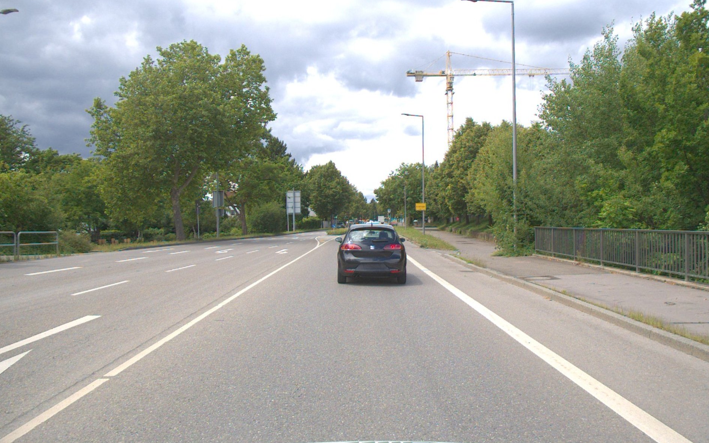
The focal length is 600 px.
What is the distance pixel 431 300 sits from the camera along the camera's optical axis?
11965mm

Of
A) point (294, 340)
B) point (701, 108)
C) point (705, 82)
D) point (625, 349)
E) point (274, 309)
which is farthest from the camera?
point (705, 82)

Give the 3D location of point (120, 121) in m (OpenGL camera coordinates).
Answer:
(-15.74, 6.43, -40.75)

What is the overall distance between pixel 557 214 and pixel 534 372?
17082 millimetres

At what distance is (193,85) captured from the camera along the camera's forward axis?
42918 millimetres

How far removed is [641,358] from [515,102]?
19904 millimetres

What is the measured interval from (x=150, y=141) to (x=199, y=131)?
13.8ft

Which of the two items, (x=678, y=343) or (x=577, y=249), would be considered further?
(x=577, y=249)

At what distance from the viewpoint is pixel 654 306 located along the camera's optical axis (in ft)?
32.1

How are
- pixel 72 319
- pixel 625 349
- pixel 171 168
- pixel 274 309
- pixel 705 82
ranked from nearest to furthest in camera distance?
pixel 625 349 → pixel 72 319 → pixel 274 309 → pixel 705 82 → pixel 171 168

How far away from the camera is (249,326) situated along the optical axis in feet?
29.5

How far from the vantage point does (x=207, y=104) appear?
4109 centimetres

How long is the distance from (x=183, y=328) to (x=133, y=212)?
43128mm

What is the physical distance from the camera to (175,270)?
1949 cm

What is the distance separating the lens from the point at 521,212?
24.6m

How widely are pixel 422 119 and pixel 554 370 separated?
48.0 meters

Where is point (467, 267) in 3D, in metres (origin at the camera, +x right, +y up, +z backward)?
(3.97, -1.55, -21.14)

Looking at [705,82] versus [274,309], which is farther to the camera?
[705,82]

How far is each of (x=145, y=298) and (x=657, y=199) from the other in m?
13.7

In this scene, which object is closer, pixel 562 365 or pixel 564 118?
pixel 562 365

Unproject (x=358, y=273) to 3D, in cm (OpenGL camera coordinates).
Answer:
(10, -116, -1407)

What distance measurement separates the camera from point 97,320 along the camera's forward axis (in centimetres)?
943

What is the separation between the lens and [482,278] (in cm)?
1690
